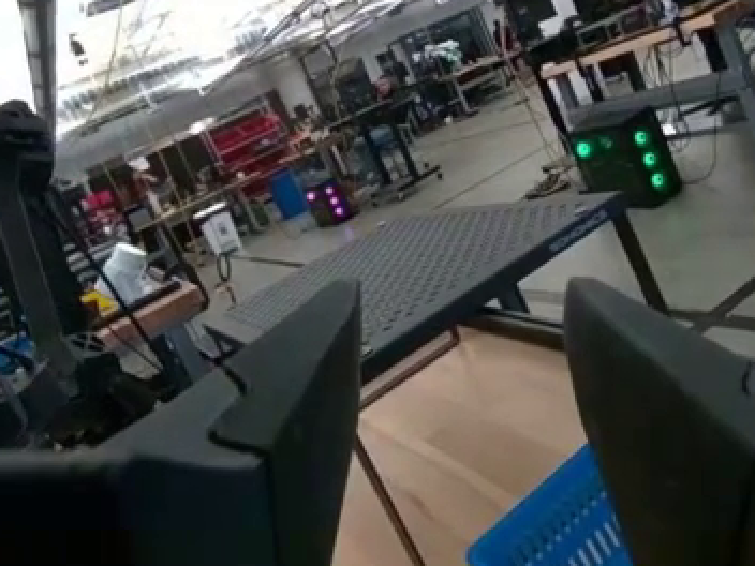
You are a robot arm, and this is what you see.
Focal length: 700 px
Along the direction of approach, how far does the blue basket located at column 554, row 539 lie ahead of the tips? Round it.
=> 17 cm
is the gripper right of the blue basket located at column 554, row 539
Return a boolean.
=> false
